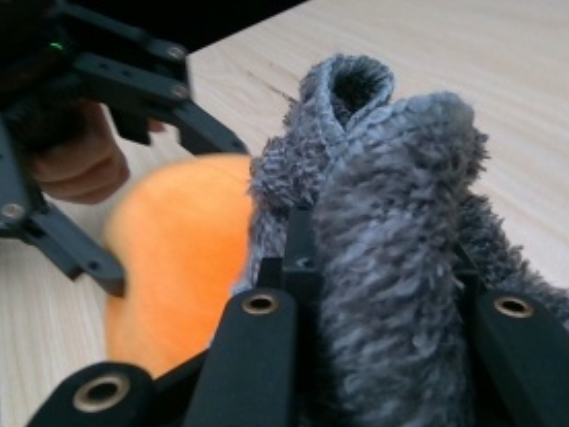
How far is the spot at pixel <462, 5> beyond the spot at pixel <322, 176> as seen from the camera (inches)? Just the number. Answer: 14.7
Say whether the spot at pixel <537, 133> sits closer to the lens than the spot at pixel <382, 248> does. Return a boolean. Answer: false
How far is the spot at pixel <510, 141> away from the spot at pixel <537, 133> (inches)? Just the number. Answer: 0.7
